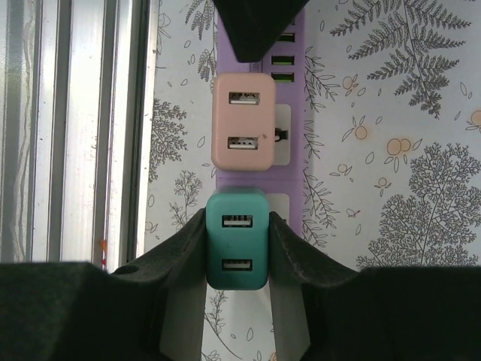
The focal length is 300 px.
The breadth of the pink plug at x=241, y=131 is about 2.5 cm.
In real life, the pink plug at x=241, y=131 is about 3.8 cm long.
The depth at the aluminium rail at x=74, y=136 is 19.4 cm.
The camera sees the pink plug at x=241, y=131 at a depth of 11.7 cm.
Seen from the camera, the teal plug at x=236, y=259 lies at a depth of 11.9 cm.
